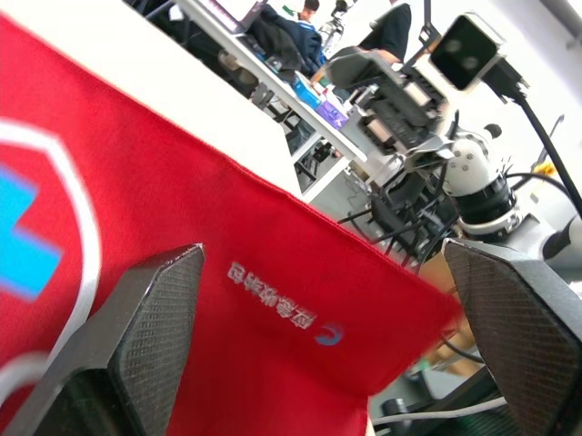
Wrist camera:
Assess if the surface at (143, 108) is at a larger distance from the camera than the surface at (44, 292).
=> Yes
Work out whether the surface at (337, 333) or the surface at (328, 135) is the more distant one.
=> The surface at (328, 135)
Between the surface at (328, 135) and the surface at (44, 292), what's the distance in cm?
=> 107.3 centimeters
